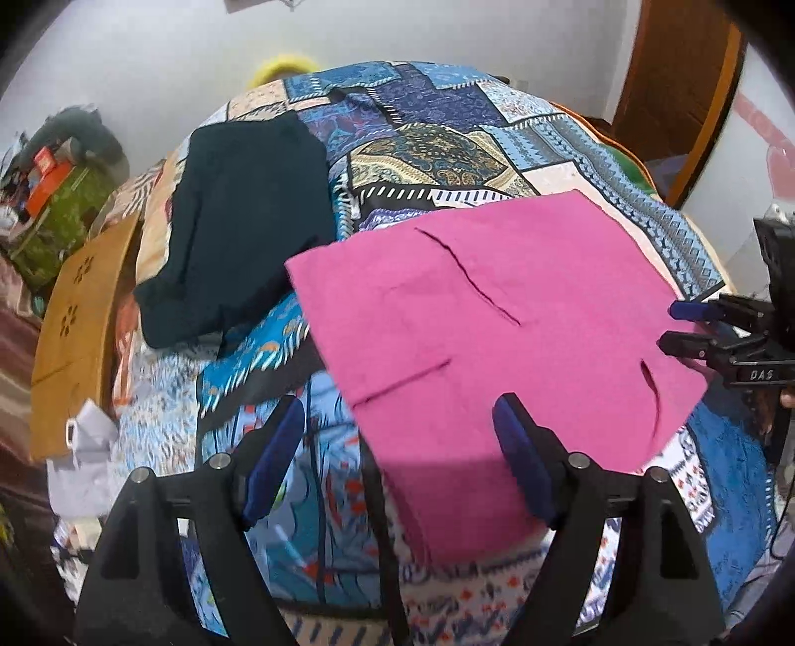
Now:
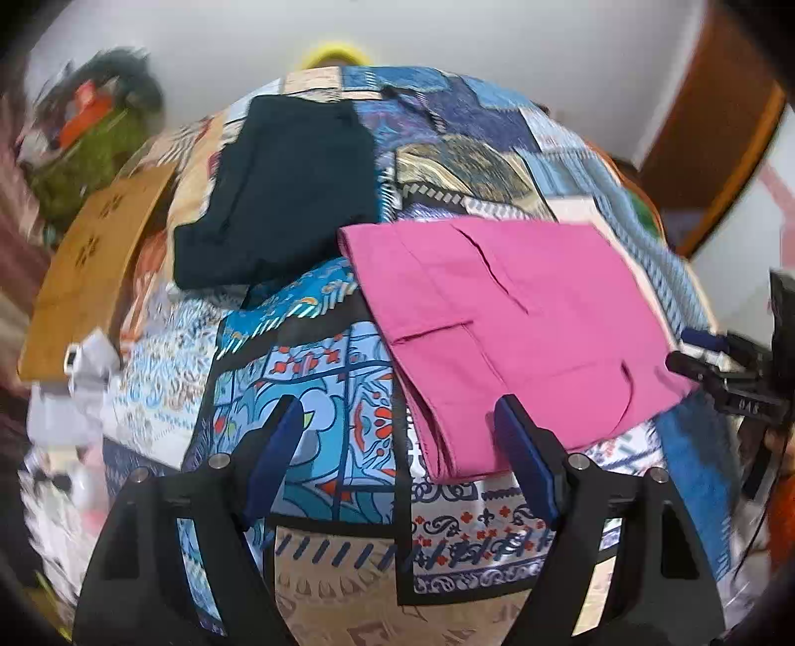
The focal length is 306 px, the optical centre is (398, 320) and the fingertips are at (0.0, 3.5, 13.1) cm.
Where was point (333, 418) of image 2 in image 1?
[305, 490]
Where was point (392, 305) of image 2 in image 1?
[345, 351]
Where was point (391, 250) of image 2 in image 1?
[344, 276]
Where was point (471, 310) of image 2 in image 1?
[447, 341]
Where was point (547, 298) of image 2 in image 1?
[540, 298]
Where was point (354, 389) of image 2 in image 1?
[320, 457]
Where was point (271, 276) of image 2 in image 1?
[239, 319]
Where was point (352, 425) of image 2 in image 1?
[326, 498]
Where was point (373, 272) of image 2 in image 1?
[326, 309]
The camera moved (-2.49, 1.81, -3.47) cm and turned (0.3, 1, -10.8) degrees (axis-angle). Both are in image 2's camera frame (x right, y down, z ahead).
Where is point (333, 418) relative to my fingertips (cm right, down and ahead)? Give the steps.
Match in image 1: (305, 490)
Lens distortion: too large to triangulate
Depth by eye ≈ 15.4 cm
Right of the camera ≈ -3.5 cm
Down from the camera ≈ 5.2 cm
From the fingertips = (right, down, depth) − fingertips = (-3.5, 5.2, 15.4) − (0.0, 3.5, 13.1) = (-3.5, 1.7, 2.3) cm
Is that point where the fingertips would close? no
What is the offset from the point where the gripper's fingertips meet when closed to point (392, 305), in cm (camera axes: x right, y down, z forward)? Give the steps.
Match in image 1: (345, 351)
Lens distortion: small
Without the rotation = (345, 351) rotated by (-0.3, -1, 10.8) degrees = (334, 342)
Parallax in x = 334 − 392 = -58 px
Pixels from centre = 334 − 398 = -64 px
Depth = (focal length × move right − pixels from centre × move ahead) ÷ parallax = (306 × (-2.49) − (-64) × (-3.47)) ÷ (-58) = (-761.94 − 222.08) ÷ (-58) = -984.02 ÷ (-58) = 17.0 cm
Right of the camera = (x − centre x) × depth ÷ focal length = (392 − 398) × 17.0 ÷ 306 = -0.3 cm
Down from the camera = (y − centre y) × depth ÷ focal length = (305 − 320) × 17.0 ÷ 306 = -0.8 cm
From the fingertips = (right, down, depth) − fingertips = (-0.3, -0.8, 17.0) − (0.0, 3.5, 13.1) = (-0.3, -4.3, 3.9) cm
Is that point where the fingertips would close? no
